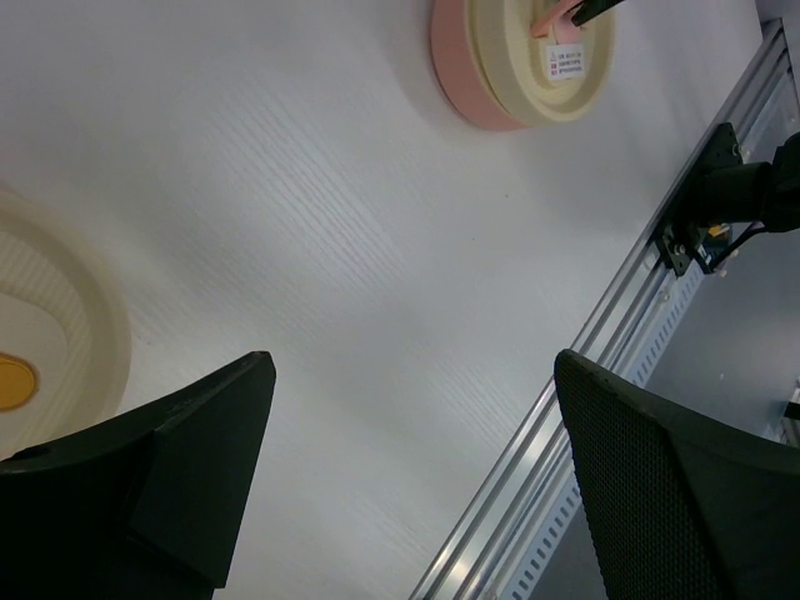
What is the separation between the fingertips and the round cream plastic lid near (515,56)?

Close to 22.1 cm.

